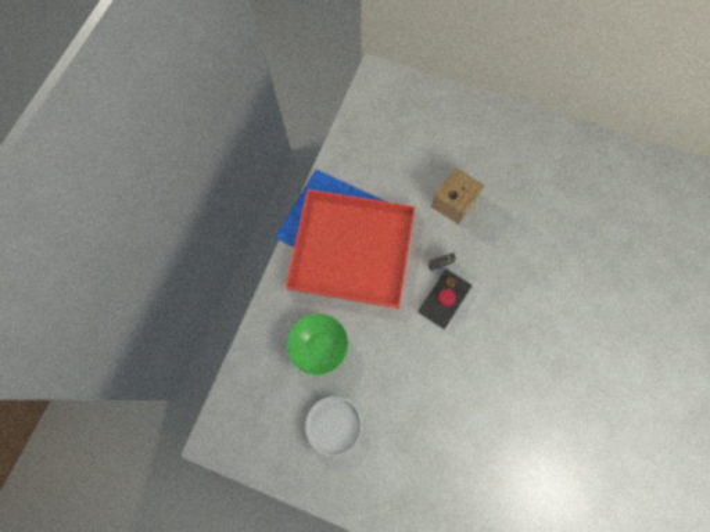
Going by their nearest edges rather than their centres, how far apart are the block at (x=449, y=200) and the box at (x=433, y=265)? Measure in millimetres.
84 mm

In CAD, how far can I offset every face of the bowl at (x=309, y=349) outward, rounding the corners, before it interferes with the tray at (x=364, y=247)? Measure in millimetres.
47 mm

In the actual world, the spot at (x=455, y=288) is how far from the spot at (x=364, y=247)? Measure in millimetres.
228 mm

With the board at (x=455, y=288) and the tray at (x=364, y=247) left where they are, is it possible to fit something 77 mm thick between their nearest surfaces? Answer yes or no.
No

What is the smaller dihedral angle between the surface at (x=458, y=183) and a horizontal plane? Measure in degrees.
2°

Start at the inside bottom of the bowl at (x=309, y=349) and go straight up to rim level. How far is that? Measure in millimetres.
36 mm

